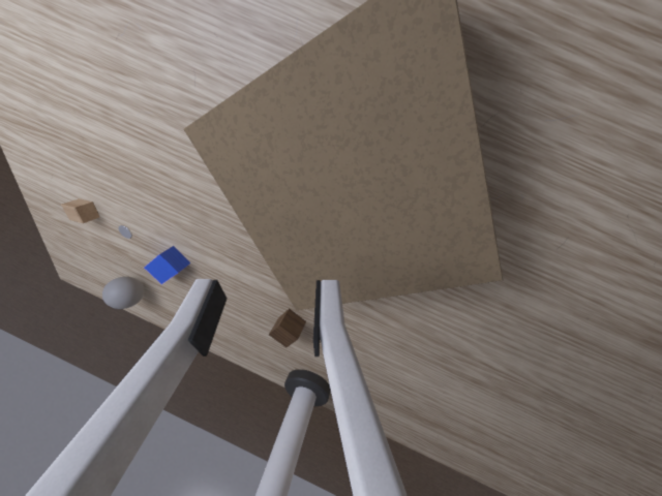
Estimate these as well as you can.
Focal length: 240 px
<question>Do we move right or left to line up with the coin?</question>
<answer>Left</answer>
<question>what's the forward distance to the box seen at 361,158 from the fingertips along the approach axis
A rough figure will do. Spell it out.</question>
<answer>Eighty-six millimetres</answer>
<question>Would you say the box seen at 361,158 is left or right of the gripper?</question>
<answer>Right</answer>
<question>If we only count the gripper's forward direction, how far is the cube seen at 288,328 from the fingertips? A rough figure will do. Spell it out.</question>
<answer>Ninety-five millimetres</answer>
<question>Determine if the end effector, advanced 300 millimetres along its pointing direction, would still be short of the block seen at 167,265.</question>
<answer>No</answer>
